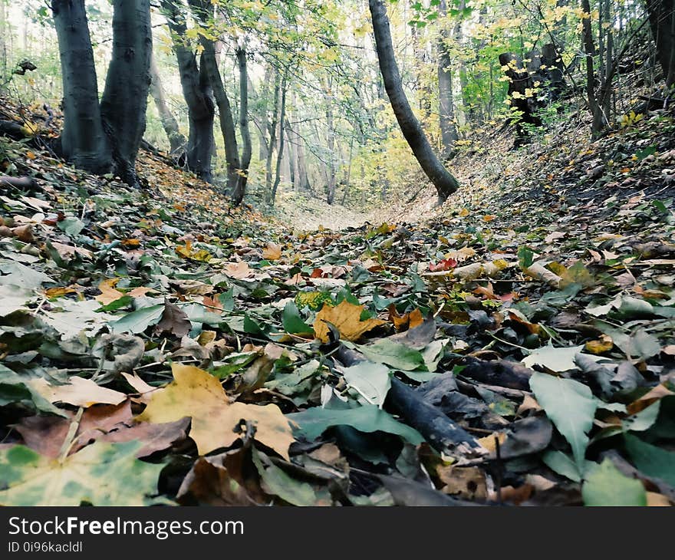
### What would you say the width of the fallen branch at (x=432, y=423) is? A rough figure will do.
3 cm

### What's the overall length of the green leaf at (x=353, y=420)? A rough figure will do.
12 cm

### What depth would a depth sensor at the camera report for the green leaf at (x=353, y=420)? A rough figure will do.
46 cm

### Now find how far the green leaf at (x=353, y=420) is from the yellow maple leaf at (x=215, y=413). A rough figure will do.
13 cm

